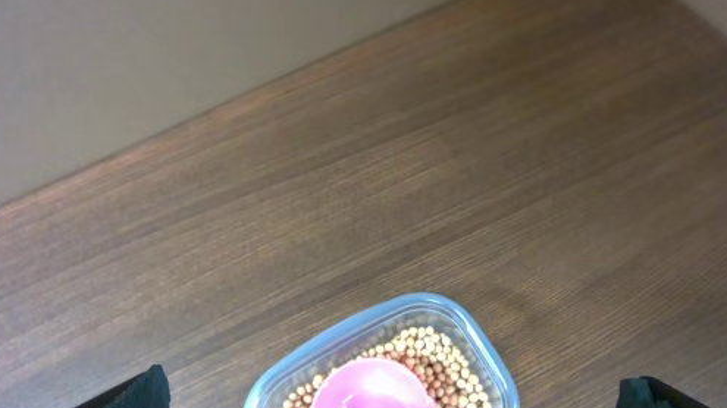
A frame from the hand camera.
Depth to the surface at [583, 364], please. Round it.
About 13 in
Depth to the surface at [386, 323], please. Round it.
About 12 in
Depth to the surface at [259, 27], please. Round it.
About 18 in
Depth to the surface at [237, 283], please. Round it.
About 16 in
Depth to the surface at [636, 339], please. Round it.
About 13 in
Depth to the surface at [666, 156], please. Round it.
About 16 in
